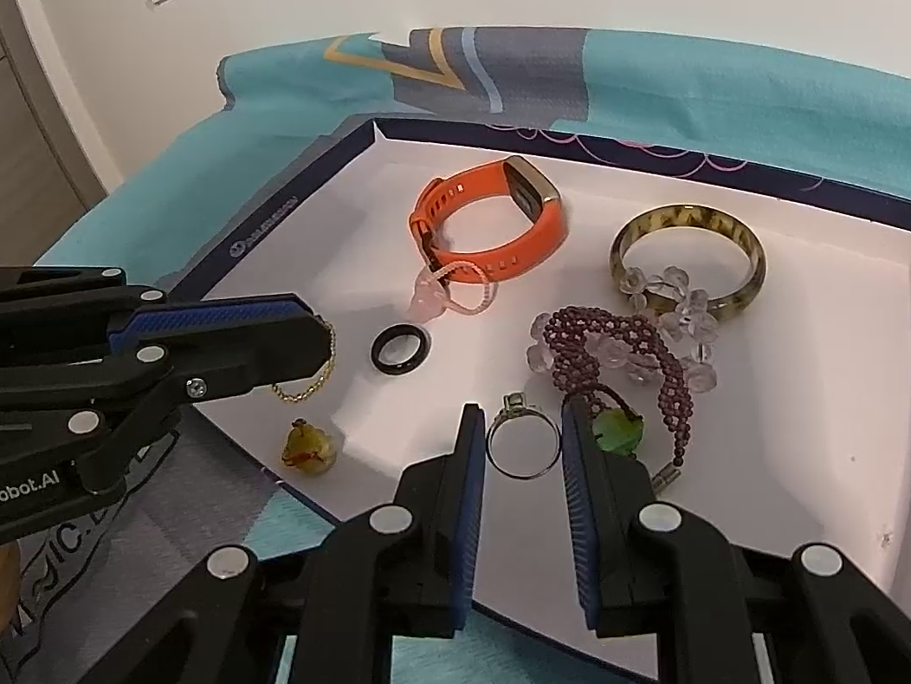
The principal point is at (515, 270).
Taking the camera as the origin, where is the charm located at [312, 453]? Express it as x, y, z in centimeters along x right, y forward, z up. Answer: (-6.8, 15.8, -5.4)
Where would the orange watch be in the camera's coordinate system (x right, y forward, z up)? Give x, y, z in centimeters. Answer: (-0.2, 23.3, 5.1)
